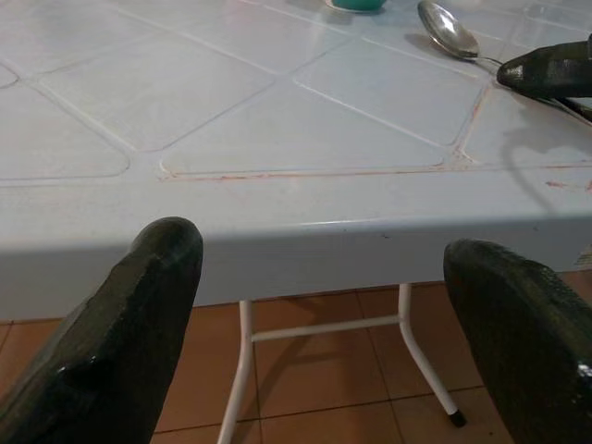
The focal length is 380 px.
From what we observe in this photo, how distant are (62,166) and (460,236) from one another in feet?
0.516

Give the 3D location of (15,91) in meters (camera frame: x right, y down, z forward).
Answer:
(-0.143, -0.064, 0.186)

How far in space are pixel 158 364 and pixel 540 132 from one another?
0.694 ft

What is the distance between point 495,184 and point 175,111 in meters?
0.149

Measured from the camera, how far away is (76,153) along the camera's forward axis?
152mm

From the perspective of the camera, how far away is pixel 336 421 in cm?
79.5

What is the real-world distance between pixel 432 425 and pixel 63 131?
88.8 centimetres

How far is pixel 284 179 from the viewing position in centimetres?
14.8

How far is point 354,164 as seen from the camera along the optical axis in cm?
16.0

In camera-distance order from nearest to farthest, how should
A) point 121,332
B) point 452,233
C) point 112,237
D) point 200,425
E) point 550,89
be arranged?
point 121,332 → point 112,237 → point 452,233 → point 550,89 → point 200,425

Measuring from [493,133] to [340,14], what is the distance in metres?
0.198

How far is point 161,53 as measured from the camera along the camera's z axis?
0.235 m

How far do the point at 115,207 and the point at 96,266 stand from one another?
21 mm

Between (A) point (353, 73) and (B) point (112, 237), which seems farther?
(A) point (353, 73)

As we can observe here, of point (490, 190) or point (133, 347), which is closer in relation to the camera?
point (133, 347)

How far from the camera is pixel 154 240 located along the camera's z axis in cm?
8.3

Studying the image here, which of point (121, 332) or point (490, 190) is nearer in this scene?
point (121, 332)

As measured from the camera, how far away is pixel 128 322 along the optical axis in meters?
0.060

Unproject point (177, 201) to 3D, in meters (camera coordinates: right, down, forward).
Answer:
(-0.044, -0.007, 0.135)

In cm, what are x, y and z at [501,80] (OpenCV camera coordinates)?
(13.3, -9.3, 24.7)

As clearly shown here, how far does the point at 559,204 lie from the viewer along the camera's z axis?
151mm

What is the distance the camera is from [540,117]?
20.9 cm

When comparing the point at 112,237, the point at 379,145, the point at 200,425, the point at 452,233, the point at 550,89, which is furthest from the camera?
the point at 200,425
